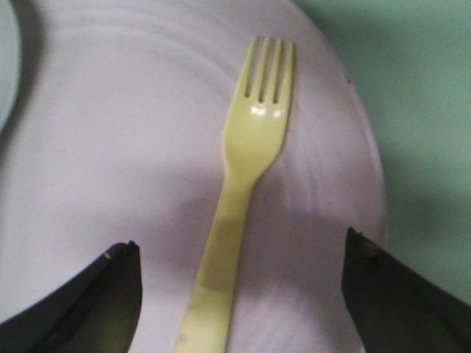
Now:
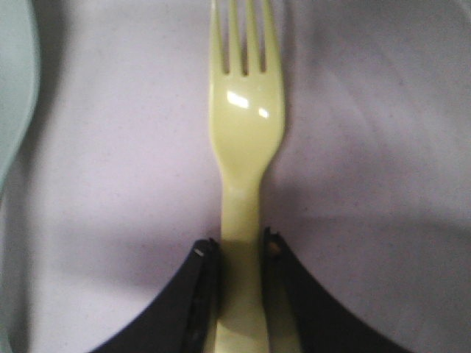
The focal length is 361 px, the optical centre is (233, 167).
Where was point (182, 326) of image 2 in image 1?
on the gripper
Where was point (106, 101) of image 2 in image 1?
[107, 114]
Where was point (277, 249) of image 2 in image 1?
on the gripper
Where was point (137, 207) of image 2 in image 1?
[130, 199]
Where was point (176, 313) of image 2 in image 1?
on the gripper
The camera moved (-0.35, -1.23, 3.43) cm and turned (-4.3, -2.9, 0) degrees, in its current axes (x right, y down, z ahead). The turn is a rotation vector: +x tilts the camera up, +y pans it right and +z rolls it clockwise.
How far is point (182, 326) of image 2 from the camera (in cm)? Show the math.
Same point in image 1: it moves with the camera, so can't triangulate
Depth ~ 6.9 cm
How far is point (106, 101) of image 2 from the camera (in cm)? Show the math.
Same point in image 1: (107, 114)
Lens distortion: small
With the camera's turn undone = (107, 114) rotated by (4.3, 2.9, 0) degrees = (126, 87)
Shift in x = 126 - 106 = 20 px
Pixels from centre = 126 - 233 = -107 px
Depth = (focal length * move right - pixels from centre * move ahead) / shift = (361 * (-0.35) - (-107) * 3.43) / 20 = (-126.35 - (-367.01)) / 20 = 240.66 / 20 = 12.0 cm
